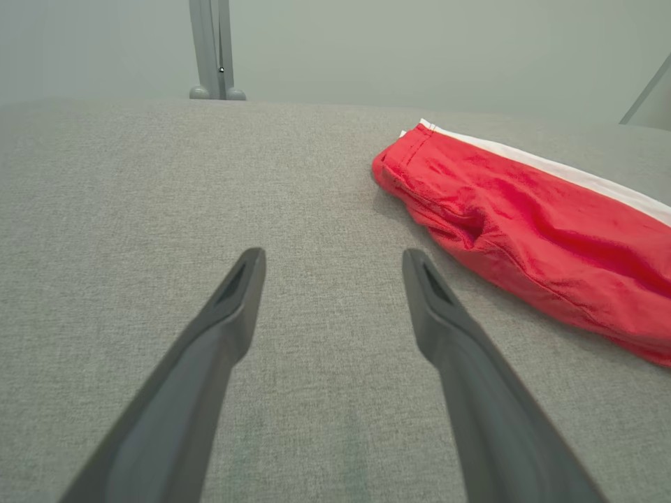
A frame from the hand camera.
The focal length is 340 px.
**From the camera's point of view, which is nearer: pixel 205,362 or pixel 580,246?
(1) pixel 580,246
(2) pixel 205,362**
2

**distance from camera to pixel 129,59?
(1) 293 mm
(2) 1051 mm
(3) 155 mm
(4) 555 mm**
4

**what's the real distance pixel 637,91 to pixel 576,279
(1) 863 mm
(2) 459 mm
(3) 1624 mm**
1

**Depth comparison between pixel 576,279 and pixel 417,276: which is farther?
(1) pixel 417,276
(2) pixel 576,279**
2

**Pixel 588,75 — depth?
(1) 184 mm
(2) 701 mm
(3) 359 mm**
2

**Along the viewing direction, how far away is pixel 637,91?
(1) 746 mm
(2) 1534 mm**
1

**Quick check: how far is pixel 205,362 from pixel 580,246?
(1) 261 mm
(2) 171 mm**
1

